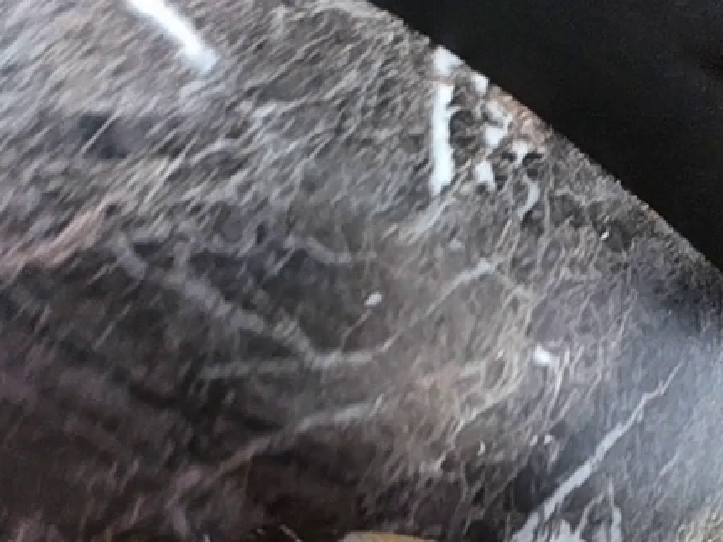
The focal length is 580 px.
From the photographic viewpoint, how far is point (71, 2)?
8.1 cm

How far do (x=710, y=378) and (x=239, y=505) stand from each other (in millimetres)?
202

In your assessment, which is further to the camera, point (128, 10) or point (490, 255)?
point (490, 255)

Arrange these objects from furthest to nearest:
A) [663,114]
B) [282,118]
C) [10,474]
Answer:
[663,114] → [282,118] → [10,474]

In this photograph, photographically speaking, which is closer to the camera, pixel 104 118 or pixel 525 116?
pixel 104 118

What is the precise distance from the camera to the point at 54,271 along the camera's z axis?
0.259 feet

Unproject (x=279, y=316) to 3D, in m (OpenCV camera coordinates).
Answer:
(-0.014, 0.008, 0.100)

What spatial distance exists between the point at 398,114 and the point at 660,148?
76mm

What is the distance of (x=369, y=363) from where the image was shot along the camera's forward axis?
11.0cm

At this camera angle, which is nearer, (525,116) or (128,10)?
(128,10)

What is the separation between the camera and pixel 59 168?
0.080 meters

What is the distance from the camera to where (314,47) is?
0.107 metres

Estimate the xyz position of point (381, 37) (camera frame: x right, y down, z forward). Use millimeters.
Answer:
(4, -50, 117)

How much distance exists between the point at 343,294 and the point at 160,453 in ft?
0.145

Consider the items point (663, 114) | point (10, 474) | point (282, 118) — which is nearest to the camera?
point (10, 474)

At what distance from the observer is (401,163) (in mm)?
118

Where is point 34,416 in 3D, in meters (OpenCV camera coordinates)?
(-0.050, 0.021, 0.075)

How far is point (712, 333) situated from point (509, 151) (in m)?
0.141

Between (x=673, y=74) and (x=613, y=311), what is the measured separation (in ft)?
0.252

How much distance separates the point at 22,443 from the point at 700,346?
0.738ft

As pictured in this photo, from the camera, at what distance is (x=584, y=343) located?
0.152 metres

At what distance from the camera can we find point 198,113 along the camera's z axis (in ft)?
0.307

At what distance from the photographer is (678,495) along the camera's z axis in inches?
7.42
